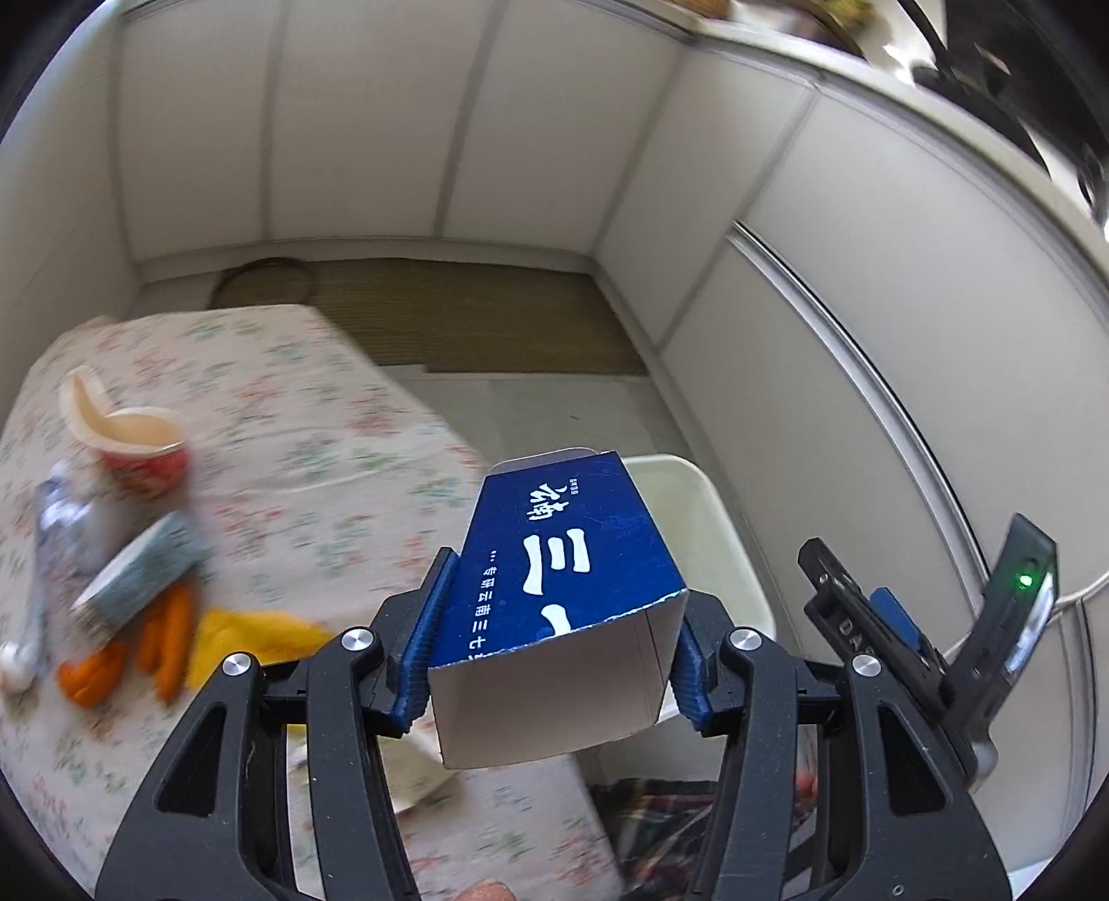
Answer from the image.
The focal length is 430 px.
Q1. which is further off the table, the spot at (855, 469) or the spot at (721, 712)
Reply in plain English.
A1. It's the spot at (721, 712).

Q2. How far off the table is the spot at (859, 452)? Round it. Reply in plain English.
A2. Its height is 8 cm.

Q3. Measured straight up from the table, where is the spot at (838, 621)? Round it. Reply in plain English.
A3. It's 19 cm up.

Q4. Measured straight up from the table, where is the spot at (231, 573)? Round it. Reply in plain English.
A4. It's 0 cm up.

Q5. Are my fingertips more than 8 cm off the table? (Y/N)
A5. Y

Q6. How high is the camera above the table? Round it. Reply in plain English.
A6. The camera is at 29 cm.

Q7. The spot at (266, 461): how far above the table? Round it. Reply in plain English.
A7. Its height is 0 cm.

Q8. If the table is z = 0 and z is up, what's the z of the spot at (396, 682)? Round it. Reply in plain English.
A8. It's 21 cm up.

